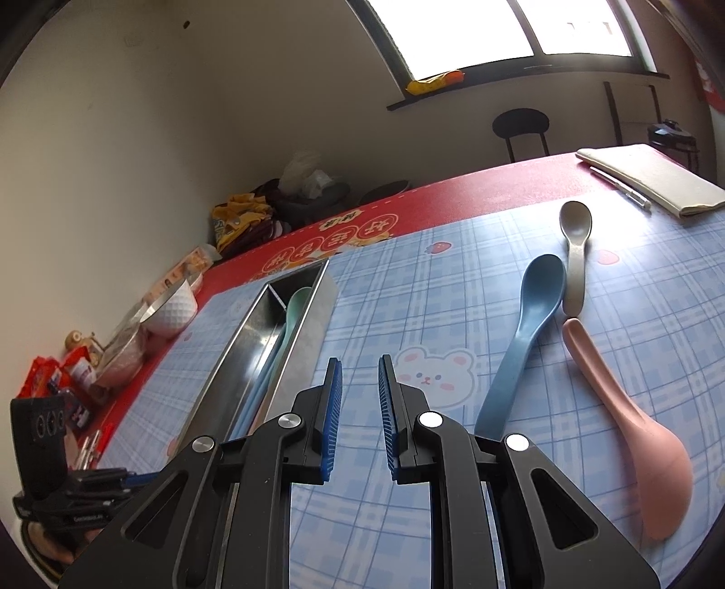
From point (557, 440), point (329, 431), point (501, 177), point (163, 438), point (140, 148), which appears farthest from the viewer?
point (140, 148)

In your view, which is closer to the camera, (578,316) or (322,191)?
(578,316)

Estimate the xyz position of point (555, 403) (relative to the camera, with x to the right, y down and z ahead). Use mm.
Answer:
(110, 57, 119)

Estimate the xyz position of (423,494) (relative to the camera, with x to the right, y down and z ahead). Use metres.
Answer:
(0.034, 0.101, 0.118)

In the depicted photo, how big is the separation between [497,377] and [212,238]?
1182mm

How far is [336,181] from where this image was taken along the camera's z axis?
3.942 ft

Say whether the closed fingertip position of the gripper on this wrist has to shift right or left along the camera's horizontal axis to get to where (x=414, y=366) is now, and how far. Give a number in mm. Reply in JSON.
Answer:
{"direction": "right", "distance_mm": 39}

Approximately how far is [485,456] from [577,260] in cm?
17.7

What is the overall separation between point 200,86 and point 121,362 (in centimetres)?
144.6

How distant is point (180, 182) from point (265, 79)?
0.66m

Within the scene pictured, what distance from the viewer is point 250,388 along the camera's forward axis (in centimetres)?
25.6

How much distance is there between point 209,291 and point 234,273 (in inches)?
3.23

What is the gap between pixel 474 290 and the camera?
0.731 ft

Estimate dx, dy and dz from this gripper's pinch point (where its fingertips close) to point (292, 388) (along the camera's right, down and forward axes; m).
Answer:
(-0.049, 0.027, 0.064)

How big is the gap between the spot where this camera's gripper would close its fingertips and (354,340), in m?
0.12

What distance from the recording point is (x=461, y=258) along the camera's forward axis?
0.27 m

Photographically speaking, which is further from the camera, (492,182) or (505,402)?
(492,182)

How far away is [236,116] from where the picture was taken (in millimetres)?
1137

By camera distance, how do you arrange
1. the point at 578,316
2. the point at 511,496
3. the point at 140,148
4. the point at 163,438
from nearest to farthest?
the point at 511,496 → the point at 578,316 → the point at 163,438 → the point at 140,148

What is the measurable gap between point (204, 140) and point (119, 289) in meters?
0.81

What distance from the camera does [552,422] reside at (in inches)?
4.43

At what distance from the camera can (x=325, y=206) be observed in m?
1.08

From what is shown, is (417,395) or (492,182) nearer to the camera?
(417,395)

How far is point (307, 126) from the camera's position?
3.657ft

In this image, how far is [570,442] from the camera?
0.10 meters

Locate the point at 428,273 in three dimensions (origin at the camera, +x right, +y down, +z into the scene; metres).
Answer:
(0.071, -0.027, 0.273)

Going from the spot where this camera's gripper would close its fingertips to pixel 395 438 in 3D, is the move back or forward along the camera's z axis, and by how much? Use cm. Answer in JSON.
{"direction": "back", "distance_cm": 5.6}
